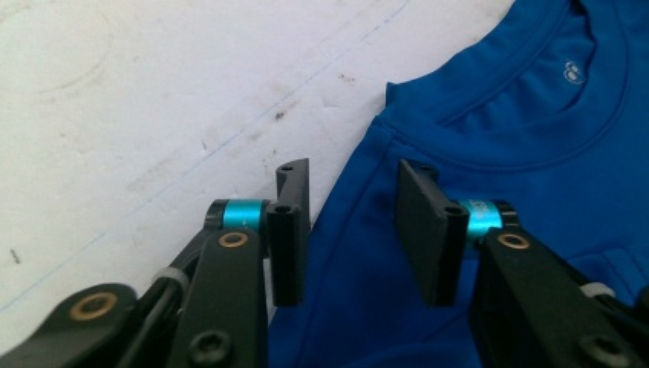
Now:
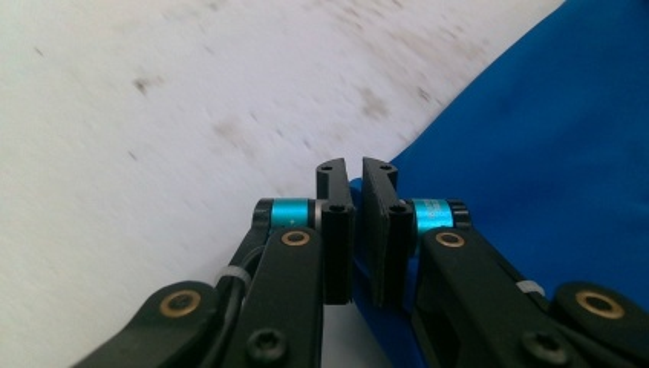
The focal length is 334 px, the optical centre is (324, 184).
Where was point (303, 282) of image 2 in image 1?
on the gripper
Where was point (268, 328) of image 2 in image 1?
on the gripper
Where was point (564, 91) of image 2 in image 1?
out of view
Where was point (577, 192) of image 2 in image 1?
out of view
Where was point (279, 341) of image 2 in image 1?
on the gripper
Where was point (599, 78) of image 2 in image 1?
out of view
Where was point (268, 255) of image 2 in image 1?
on the gripper
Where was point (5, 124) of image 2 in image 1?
out of view
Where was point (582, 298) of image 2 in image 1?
on the gripper
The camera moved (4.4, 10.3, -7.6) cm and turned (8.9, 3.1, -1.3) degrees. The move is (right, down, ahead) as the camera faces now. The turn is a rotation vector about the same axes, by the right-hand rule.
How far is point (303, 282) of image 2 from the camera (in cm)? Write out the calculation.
Match in image 1: it moves with the camera, so can't triangulate
Depth by eye ~ 6.0 cm
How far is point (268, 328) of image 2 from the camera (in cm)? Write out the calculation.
Match in image 1: it moves with the camera, so can't triangulate
Depth by eye ~ 4.9 cm
